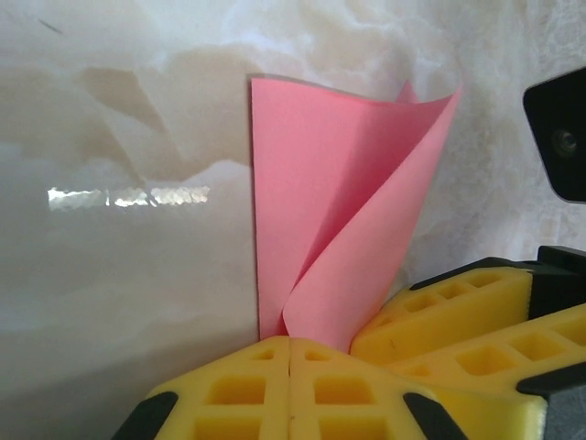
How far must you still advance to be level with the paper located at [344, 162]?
Roughly 33 millimetres.
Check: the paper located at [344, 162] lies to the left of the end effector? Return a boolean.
False
